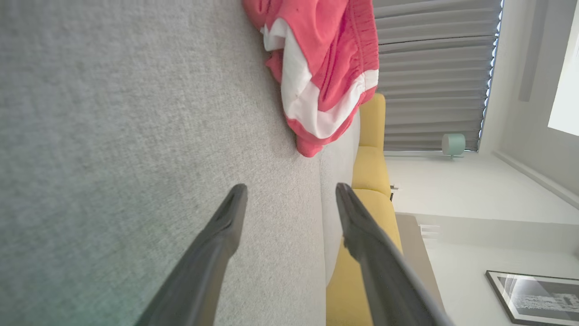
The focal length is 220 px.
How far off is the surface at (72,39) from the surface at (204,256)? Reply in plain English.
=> Looks like 0.08 m.
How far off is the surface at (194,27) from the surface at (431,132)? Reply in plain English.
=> Looks like 4.00 m.
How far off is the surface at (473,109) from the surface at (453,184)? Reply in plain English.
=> Looks like 1.57 m.
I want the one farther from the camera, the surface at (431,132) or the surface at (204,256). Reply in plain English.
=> The surface at (431,132) is the more distant one.
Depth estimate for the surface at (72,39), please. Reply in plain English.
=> That's 0.06 m.
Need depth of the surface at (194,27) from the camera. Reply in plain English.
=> Estimated at 0.11 m.
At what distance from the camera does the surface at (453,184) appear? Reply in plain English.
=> The depth is 2.32 m.
